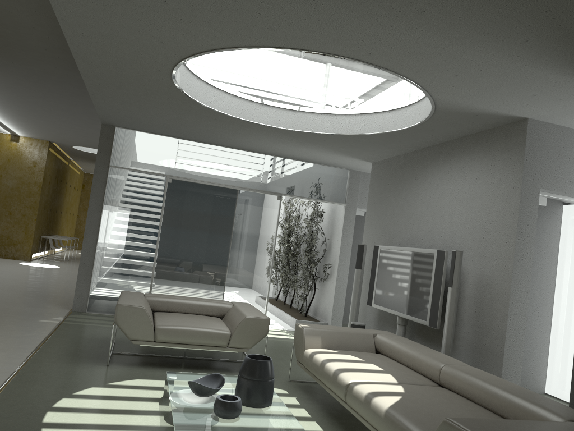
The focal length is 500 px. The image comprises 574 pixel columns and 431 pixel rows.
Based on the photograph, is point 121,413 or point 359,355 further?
point 359,355

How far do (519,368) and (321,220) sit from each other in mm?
4476

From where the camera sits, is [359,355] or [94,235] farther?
[94,235]

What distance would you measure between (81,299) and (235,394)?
4444 millimetres

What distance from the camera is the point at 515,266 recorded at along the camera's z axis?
14.1 ft

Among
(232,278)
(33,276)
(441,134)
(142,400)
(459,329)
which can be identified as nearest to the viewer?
(142,400)

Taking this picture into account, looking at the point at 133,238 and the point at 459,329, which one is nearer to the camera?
the point at 459,329

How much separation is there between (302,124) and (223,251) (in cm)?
256

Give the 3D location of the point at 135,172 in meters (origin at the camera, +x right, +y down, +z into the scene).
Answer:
(-2.21, -0.63, 7.28)

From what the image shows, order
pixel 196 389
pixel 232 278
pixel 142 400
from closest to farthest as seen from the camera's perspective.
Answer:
pixel 196 389, pixel 142 400, pixel 232 278

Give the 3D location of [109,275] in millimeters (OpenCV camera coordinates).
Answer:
(-2551, 858, 7147)

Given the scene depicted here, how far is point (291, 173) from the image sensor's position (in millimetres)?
7929

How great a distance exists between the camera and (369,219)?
7.23m

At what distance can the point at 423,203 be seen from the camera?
5.86 m

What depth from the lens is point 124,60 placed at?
4305 millimetres

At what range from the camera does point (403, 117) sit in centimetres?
529

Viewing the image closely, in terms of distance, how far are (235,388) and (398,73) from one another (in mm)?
2576

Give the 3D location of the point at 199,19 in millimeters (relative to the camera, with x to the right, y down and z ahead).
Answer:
(-574, -1291, 3276)

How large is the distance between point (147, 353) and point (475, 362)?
3.26m

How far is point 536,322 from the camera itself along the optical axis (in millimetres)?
4555

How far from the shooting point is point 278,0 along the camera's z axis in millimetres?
2883

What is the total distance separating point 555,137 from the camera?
4.45 metres

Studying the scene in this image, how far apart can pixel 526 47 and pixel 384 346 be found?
9.11 feet
